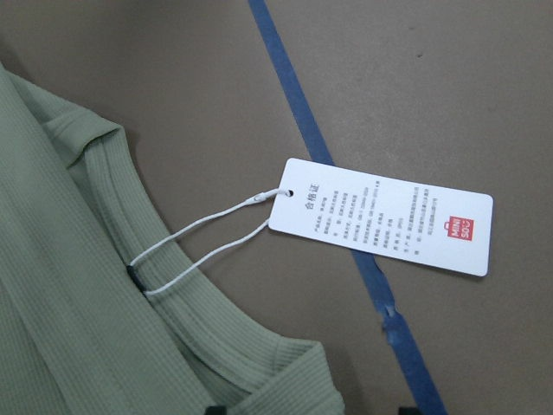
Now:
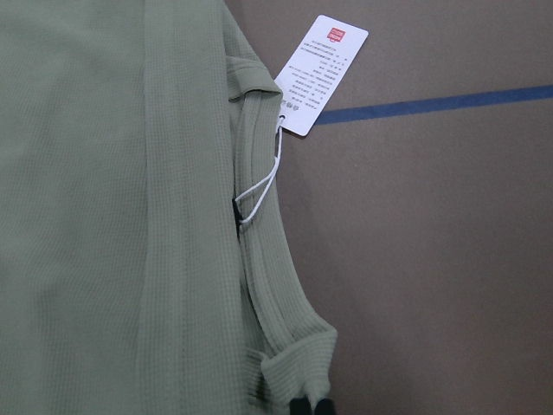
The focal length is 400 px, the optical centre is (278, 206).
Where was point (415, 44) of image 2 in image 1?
out of view
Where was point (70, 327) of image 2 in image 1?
out of view
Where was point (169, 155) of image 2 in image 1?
out of view
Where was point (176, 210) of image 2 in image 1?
out of view
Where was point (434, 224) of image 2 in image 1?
out of view
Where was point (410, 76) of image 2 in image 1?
out of view
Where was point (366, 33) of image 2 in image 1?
out of view
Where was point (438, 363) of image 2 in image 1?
out of view
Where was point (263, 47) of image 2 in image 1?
out of view
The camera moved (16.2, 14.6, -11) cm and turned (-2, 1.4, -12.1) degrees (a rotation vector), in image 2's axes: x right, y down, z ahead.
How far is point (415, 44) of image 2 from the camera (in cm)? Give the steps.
Match in image 1: out of view, so can't triangulate
Depth by eye ≈ 28.3 cm
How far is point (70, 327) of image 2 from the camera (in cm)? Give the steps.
Match in image 1: out of view, so can't triangulate
Depth by eye ≈ 21.4 cm
